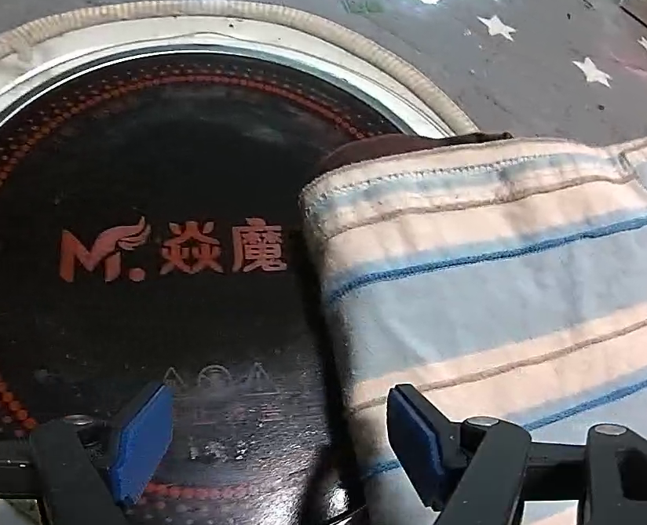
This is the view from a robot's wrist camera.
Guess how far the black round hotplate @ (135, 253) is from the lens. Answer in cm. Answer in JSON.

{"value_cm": 21.6}

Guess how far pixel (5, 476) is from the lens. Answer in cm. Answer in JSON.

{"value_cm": 7.8}

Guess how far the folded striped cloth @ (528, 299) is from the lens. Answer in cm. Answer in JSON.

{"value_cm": 20.3}

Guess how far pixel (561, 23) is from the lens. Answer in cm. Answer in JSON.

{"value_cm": 36.2}

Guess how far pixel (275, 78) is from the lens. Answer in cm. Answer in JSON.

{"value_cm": 27.6}

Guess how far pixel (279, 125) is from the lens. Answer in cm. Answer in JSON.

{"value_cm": 26.1}

